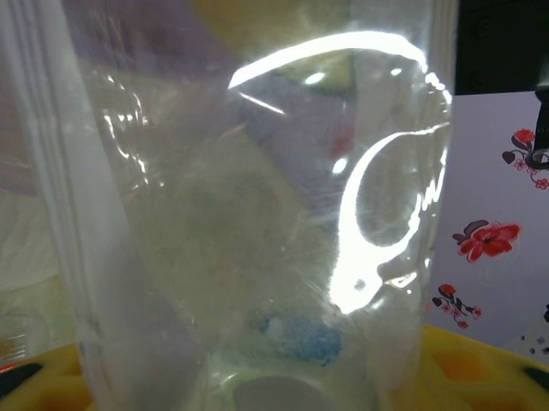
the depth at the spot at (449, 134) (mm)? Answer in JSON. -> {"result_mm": 628}
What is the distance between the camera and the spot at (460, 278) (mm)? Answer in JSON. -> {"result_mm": 716}
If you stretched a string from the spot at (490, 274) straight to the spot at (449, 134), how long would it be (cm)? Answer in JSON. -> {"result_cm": 30}
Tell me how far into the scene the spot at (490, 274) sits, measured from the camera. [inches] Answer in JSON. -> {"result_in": 27}
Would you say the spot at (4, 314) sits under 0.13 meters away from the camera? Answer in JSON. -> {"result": false}
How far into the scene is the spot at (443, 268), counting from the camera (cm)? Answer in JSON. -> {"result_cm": 73}
